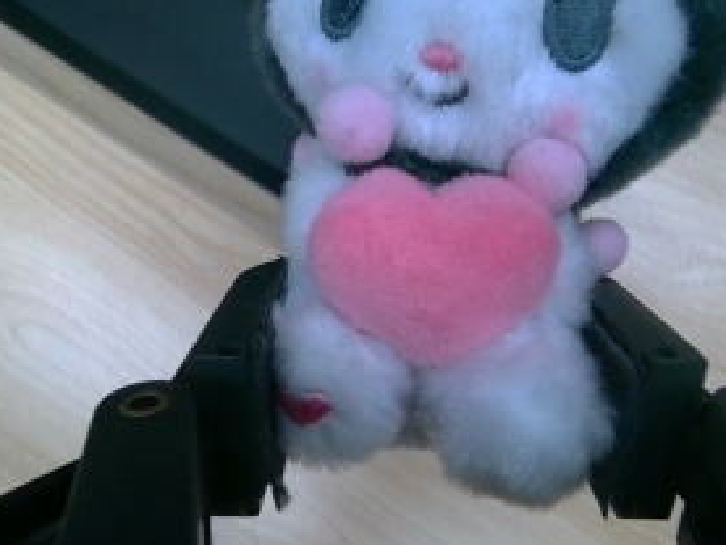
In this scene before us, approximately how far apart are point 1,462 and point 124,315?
70 millimetres

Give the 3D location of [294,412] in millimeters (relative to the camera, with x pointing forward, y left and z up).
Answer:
(79, 9, -20)

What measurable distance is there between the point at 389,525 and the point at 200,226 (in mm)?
130

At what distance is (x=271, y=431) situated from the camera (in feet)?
0.261

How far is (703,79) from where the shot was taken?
74 mm

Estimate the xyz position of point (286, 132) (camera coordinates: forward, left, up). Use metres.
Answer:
(0.213, 0.028, 0.052)

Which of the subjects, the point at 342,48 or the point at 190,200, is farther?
the point at 190,200

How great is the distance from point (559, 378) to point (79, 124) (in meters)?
0.206

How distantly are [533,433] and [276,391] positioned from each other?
35mm

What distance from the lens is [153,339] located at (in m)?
0.211

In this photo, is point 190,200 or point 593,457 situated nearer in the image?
point 593,457

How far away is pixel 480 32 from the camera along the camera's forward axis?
71 mm

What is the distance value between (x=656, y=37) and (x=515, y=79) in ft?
0.061

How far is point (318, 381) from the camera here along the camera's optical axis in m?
0.077

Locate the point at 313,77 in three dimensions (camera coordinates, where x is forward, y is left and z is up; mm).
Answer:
(79, 7, 27)

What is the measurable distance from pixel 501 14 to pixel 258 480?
0.068 metres

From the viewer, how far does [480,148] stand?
7.6cm

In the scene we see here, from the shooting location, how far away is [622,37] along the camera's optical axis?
0.232 ft

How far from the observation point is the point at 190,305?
0.211 meters

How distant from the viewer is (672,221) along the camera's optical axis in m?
0.209

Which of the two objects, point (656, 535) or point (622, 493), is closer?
point (622, 493)
